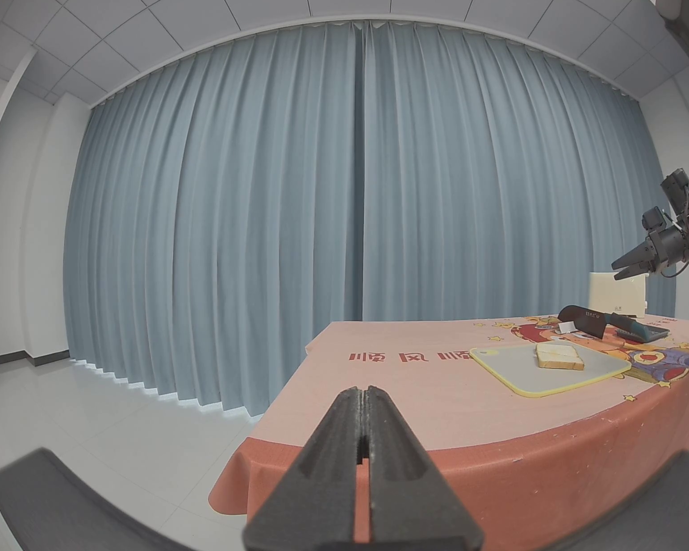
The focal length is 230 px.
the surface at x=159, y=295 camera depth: 130.4 centimetres
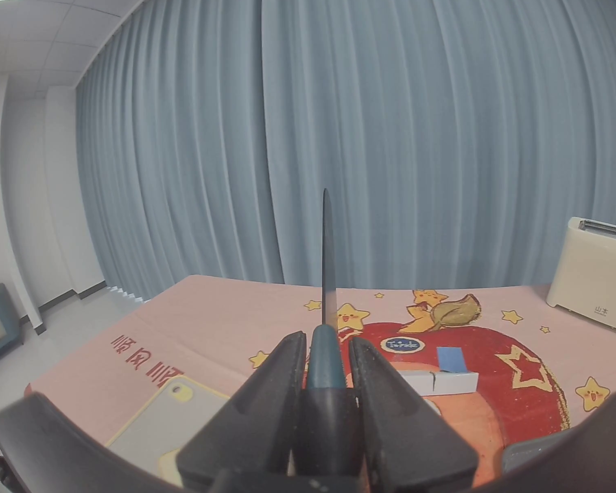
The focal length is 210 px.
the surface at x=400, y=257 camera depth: 87.4 centimetres
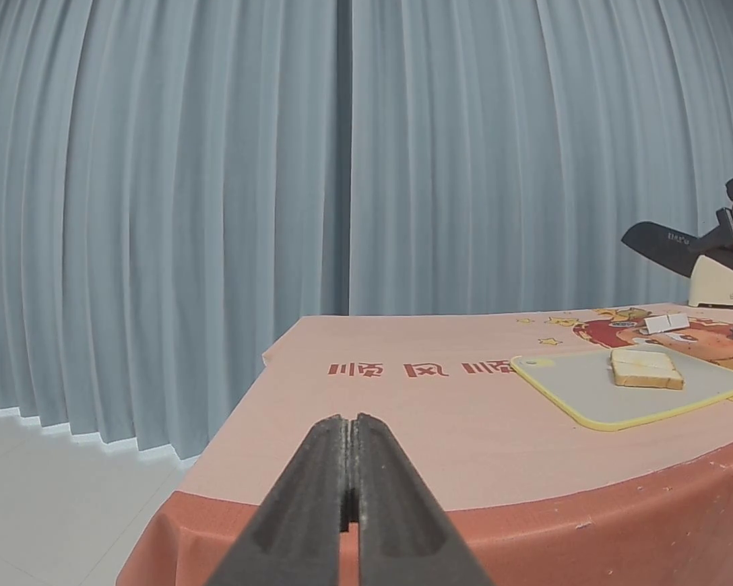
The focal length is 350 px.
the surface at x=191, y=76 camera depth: 105.8 centimetres
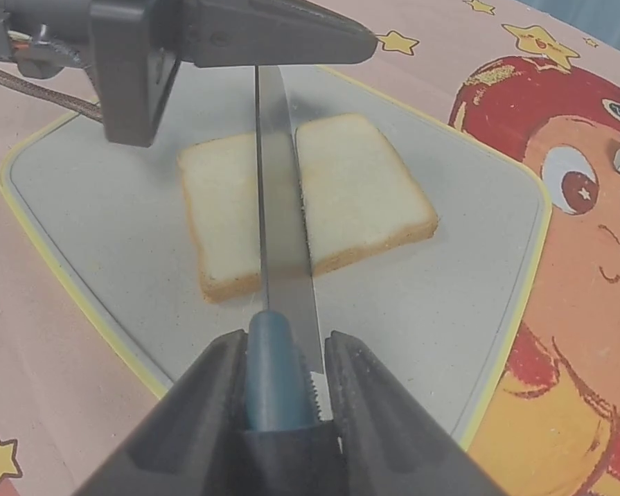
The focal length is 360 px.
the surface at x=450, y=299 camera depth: 14.8 centimetres
